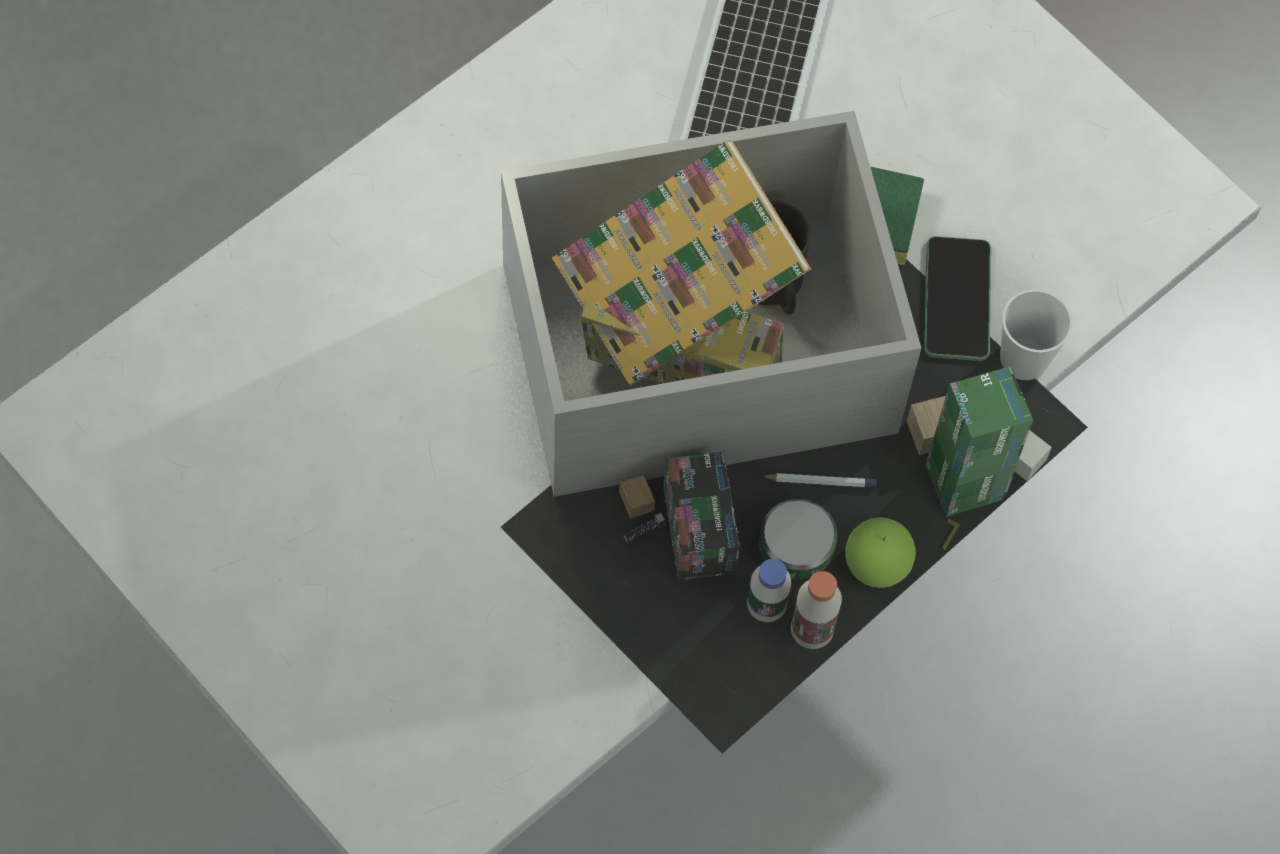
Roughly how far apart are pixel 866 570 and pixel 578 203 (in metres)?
0.523

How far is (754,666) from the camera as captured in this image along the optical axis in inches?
125.96

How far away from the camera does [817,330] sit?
11.059ft

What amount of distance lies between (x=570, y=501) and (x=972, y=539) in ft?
3.058

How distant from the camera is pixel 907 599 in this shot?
3992 mm

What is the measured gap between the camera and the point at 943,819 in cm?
386.3

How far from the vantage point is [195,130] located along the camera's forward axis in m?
4.265

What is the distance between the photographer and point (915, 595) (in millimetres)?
3995

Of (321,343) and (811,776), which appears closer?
(321,343)

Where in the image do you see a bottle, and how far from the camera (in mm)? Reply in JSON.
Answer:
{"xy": [769, 591], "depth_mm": 3154}

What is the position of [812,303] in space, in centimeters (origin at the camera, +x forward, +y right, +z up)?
(338.5, 20.0, 14.3)

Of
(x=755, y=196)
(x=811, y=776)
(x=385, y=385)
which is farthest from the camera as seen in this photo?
(x=811, y=776)

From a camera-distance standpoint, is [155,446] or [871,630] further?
[871,630]

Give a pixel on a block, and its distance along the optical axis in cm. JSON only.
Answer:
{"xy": [637, 496], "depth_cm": 324.9}

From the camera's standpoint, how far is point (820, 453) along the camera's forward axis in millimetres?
3309

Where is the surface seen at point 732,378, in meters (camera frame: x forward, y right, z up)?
(3.101, 0.098, 0.052)

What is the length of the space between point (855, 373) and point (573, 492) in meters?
0.359

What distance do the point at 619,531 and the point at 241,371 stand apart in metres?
0.473

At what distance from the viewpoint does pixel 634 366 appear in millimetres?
3175
